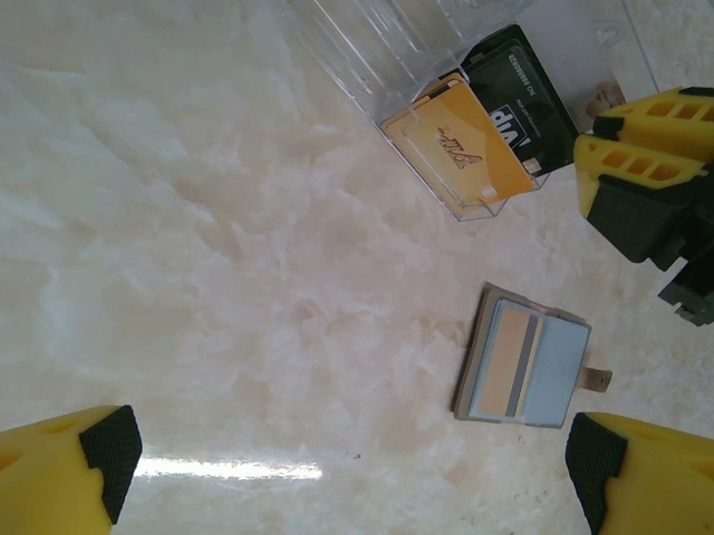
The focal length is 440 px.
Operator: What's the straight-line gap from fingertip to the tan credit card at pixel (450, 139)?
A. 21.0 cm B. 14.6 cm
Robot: A.
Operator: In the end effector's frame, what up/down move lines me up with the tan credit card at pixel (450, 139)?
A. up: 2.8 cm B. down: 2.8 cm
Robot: A.
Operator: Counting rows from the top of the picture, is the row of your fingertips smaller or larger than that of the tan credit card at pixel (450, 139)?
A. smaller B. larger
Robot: B.
